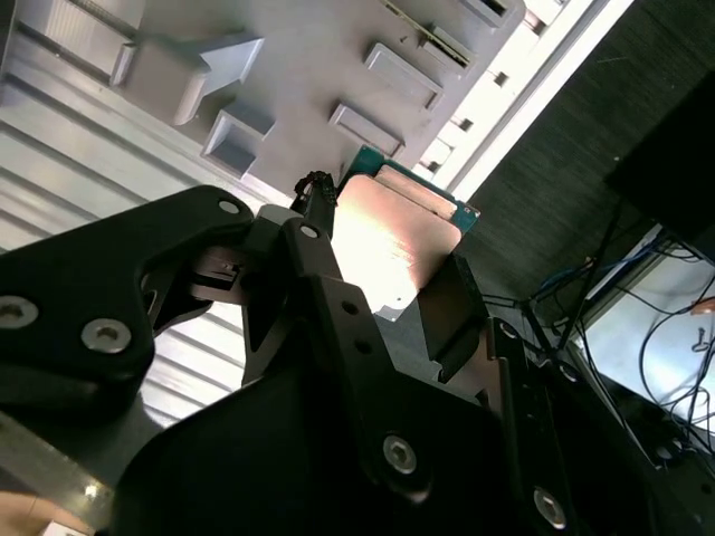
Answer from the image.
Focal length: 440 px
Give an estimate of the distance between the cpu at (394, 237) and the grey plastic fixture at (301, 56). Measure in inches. about 8.6 inches
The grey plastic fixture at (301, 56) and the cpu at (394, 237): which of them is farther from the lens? the grey plastic fixture
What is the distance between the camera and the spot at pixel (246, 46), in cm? about 27.9 centimetres
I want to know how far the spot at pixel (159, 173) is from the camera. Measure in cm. about 36.2 centimetres
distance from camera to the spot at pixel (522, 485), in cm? about 7.0 centimetres
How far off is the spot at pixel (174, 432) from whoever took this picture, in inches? about 2.4 inches
